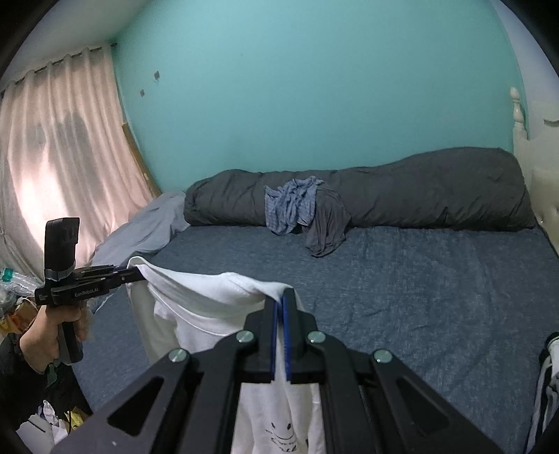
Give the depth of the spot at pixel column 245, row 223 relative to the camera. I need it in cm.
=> 107.5 cm
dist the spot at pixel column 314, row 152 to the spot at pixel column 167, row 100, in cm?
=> 119.1 cm
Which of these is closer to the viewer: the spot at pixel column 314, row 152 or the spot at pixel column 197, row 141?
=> the spot at pixel column 314, row 152
